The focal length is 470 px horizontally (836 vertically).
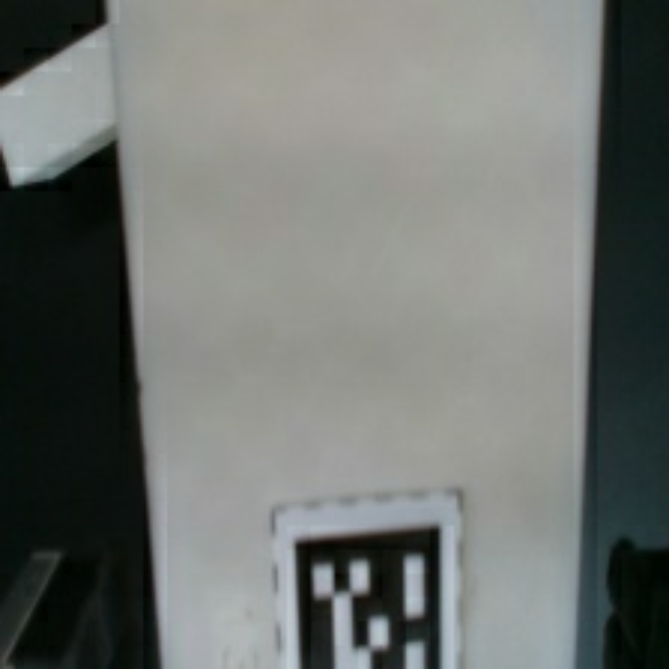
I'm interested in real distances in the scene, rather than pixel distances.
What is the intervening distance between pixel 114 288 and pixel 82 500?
65mm

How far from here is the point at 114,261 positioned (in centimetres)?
22.1

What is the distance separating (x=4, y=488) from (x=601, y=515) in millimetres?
304

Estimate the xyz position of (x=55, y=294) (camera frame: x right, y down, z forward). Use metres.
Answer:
(-0.133, -0.009, 0.222)

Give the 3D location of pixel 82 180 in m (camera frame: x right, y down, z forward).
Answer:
(-0.117, -0.038, 0.216)

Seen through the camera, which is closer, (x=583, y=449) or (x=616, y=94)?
(x=616, y=94)

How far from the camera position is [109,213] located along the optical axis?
21.8 cm

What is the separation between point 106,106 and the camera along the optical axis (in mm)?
183

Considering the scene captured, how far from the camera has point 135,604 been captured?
0.245m

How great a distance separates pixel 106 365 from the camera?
0.228 meters

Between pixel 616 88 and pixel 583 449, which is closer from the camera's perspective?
pixel 616 88

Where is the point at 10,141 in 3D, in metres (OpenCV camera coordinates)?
(-0.128, -0.041, 0.184)

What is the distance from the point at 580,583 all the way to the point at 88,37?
0.897 ft

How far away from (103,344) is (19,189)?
0.174ft

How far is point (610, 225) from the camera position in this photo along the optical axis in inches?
8.94

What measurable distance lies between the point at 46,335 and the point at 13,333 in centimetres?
1.5

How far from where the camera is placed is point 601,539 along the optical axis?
24.9 centimetres

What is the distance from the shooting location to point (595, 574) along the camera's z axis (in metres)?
0.252

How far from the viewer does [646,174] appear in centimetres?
22.5

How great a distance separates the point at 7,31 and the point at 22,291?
65 mm
